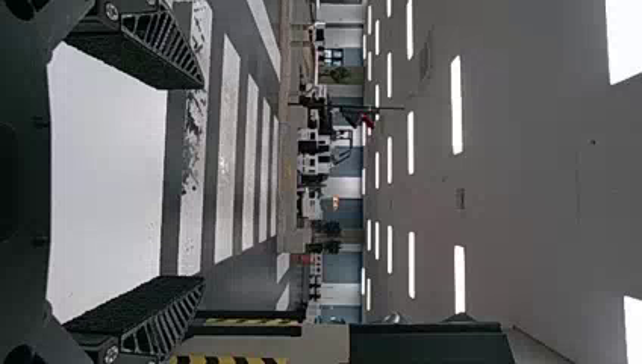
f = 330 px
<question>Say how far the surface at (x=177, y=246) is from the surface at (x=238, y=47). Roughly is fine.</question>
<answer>Approximately 241 cm</answer>
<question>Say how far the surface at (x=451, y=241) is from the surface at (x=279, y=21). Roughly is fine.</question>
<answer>Approximately 510 cm</answer>
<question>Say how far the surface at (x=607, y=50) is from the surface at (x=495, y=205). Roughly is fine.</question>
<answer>Approximately 165 cm</answer>
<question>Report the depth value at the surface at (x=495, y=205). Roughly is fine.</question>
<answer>Approximately 323 cm</answer>
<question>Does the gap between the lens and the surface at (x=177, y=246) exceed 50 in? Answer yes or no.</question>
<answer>Yes</answer>
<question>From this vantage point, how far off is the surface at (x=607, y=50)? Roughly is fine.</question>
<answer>Approximately 193 cm</answer>
